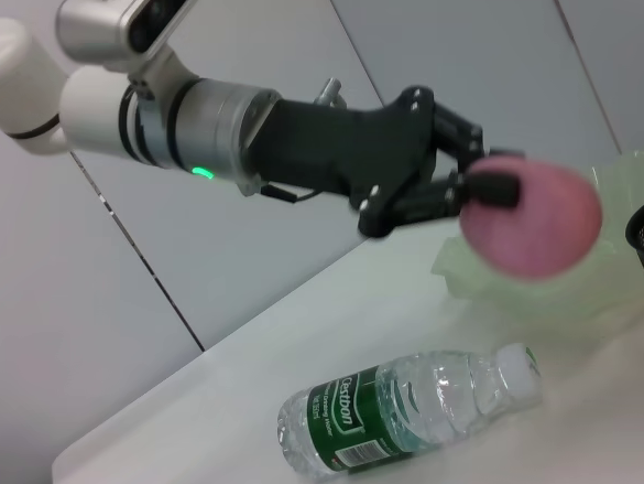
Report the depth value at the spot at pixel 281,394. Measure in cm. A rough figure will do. Around 65 centimetres.
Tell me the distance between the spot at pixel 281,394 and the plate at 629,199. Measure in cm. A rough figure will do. Around 36 centimetres.
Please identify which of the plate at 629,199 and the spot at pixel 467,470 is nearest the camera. The spot at pixel 467,470.
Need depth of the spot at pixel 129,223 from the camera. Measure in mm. Around 870 millimetres.
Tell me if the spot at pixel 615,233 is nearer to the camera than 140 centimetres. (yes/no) Yes.
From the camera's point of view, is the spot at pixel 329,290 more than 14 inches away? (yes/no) Yes.
